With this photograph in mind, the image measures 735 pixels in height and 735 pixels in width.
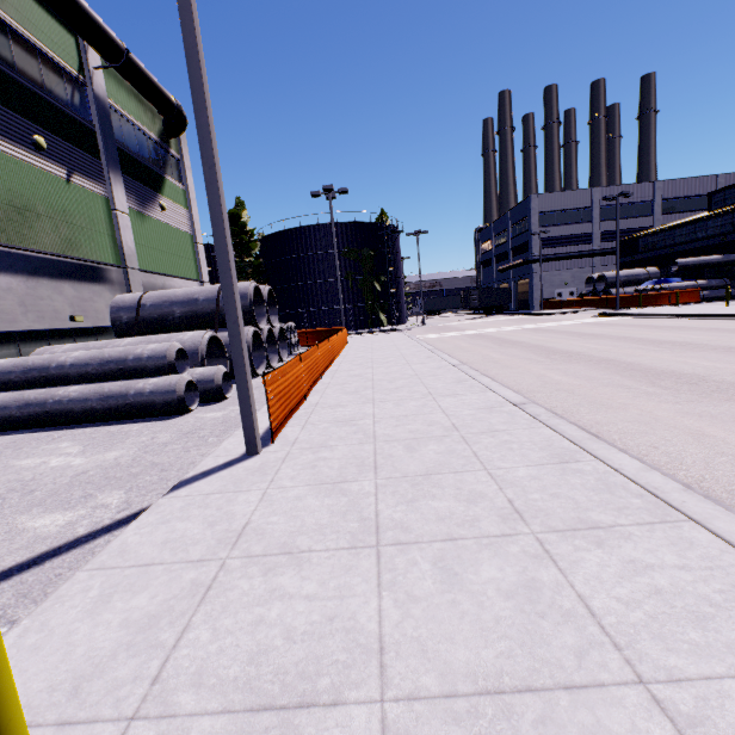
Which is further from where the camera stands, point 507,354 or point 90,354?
point 507,354

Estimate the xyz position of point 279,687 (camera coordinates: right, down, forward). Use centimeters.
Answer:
(-46, 167, 196)

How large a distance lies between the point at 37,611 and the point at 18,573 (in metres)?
1.10

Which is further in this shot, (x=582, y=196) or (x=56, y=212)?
(x=582, y=196)

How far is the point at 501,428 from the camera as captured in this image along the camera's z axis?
560cm

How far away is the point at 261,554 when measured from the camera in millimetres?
3125

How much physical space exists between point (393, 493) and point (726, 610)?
2.52 m

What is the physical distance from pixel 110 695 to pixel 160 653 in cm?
28

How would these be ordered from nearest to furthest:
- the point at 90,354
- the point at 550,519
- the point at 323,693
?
the point at 323,693
the point at 550,519
the point at 90,354

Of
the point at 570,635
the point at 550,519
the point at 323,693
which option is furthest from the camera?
the point at 550,519

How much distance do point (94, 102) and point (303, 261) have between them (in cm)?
2750

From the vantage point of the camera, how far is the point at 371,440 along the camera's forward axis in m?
5.64

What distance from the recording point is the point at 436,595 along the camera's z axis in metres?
2.49

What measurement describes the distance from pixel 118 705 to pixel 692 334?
1968 centimetres

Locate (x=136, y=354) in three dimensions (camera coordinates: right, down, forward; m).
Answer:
(-5.85, -0.31, 9.63)

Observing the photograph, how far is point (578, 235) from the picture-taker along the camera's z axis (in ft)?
169

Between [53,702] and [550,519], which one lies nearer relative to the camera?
[53,702]

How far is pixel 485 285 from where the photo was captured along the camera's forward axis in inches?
2913

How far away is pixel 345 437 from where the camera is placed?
19.4 ft

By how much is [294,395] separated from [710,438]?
6.60m

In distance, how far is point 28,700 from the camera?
2.02m

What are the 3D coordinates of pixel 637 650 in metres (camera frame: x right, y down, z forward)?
(1.41, 1.48, 1.98)

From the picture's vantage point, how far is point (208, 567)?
3020 millimetres
